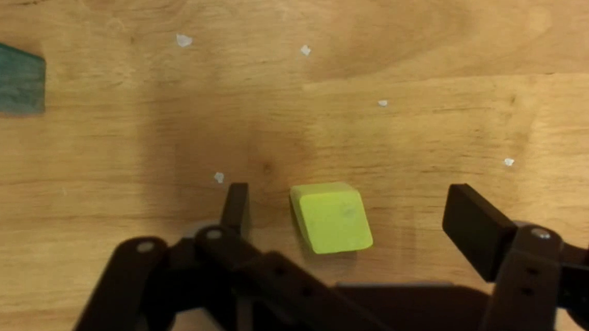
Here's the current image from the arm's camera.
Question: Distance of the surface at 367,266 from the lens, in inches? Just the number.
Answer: 8.6

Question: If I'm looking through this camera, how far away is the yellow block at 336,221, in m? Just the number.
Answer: 0.197

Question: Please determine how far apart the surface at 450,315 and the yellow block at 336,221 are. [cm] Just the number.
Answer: 11.1

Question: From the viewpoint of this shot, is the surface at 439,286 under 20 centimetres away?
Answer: Yes.

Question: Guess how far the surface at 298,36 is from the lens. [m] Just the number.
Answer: 0.207

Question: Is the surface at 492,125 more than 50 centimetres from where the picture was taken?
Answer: No.

